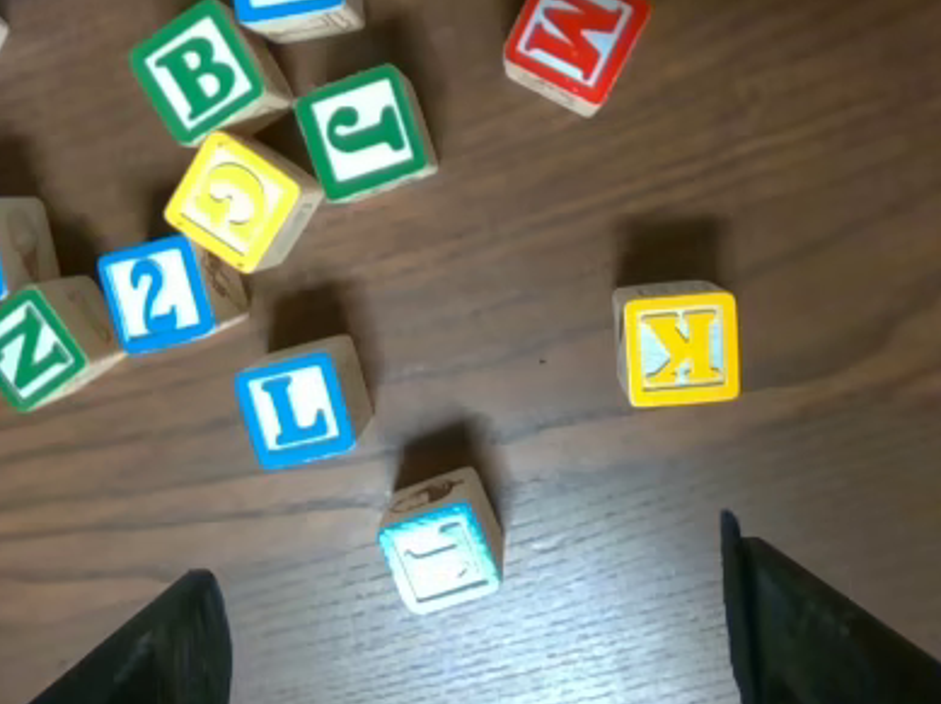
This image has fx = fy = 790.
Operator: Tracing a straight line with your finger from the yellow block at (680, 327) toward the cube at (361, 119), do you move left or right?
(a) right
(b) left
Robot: (b) left
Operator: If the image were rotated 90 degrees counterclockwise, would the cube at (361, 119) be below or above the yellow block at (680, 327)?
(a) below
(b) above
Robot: (a) below
